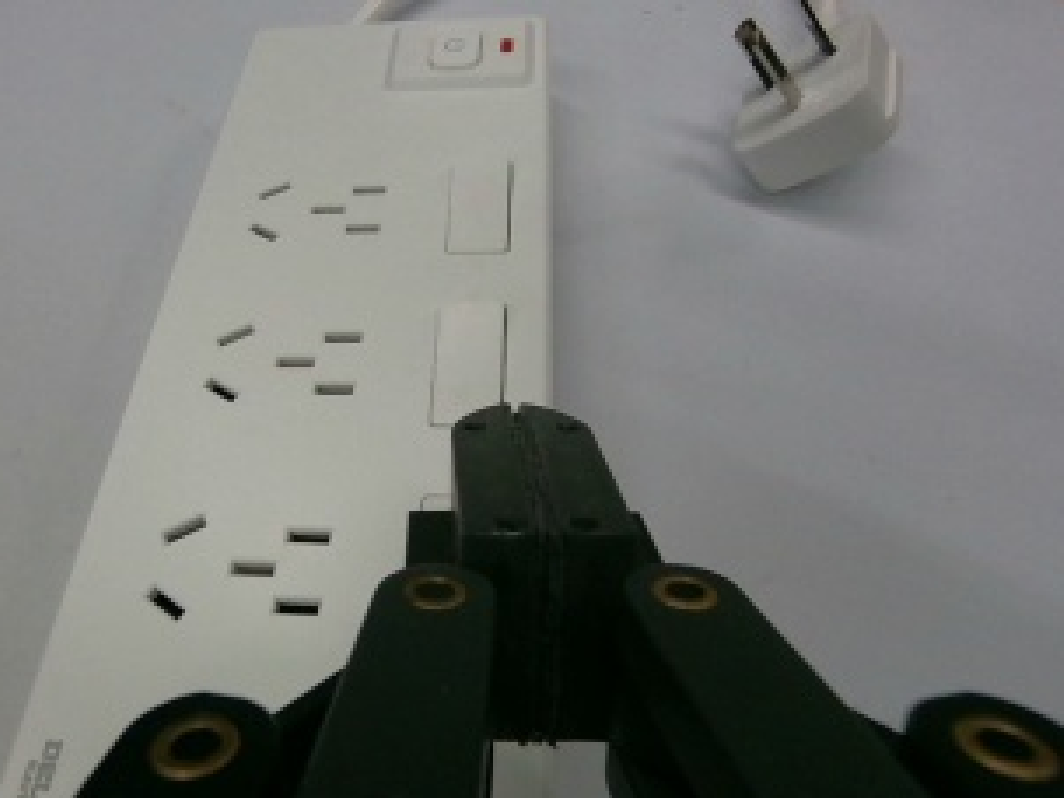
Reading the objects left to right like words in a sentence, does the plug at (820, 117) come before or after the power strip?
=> after
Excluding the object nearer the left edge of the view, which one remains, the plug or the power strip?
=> the plug
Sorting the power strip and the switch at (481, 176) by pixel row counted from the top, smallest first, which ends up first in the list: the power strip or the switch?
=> the switch
